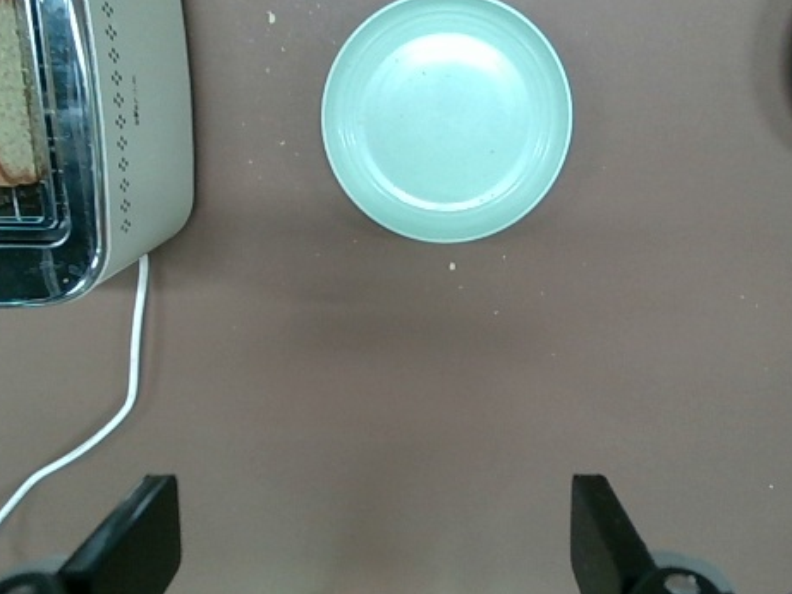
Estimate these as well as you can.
Which way should the wrist camera pan, left or right, to bring the beige toaster to the middle of the image?
=> left
To come at the beige toaster from its side facing the gripper, should you approach it from its left or right, in the camera's view?
=> right
